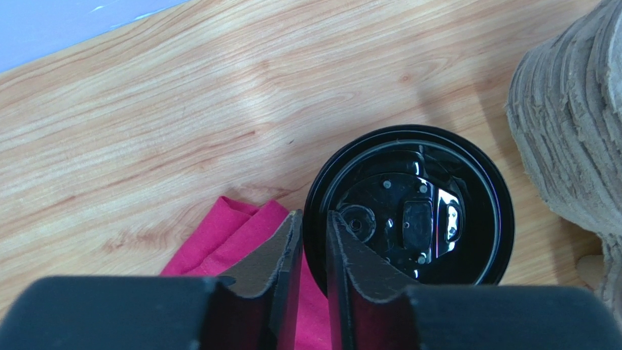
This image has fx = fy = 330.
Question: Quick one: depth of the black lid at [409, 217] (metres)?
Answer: Depth: 0.138 meters.

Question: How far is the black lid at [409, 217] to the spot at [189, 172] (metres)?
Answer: approx 0.141 meters

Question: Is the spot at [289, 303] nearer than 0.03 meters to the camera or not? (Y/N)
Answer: N

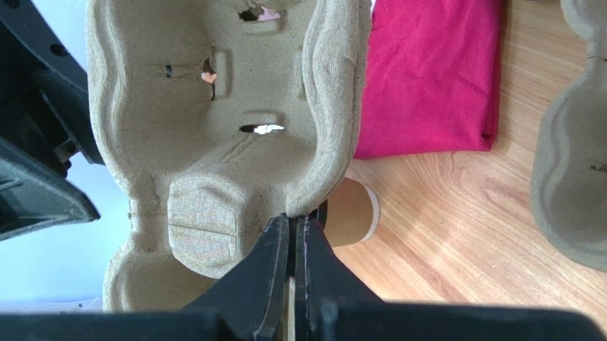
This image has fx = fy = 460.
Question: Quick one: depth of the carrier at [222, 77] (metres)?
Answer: Depth: 0.179 meters.

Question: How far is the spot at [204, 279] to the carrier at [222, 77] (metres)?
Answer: approx 0.081 meters

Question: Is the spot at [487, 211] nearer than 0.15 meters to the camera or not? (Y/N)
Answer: N

